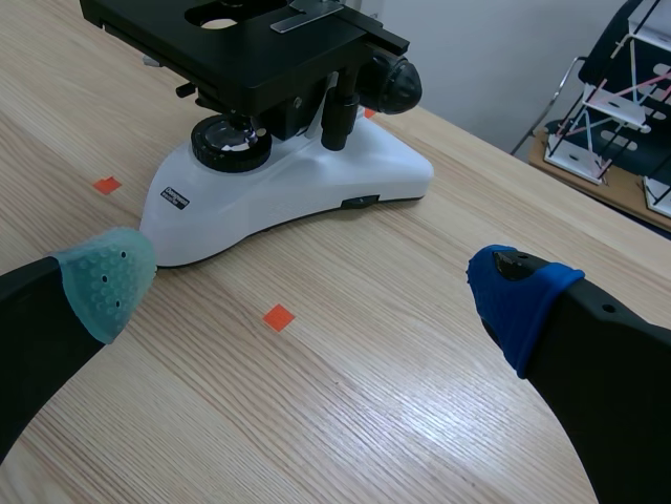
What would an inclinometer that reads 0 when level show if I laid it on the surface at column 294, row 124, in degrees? 87
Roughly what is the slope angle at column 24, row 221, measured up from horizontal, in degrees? 0
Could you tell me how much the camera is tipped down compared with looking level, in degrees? 50
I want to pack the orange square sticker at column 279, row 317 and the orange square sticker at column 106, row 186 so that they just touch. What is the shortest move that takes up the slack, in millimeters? 198
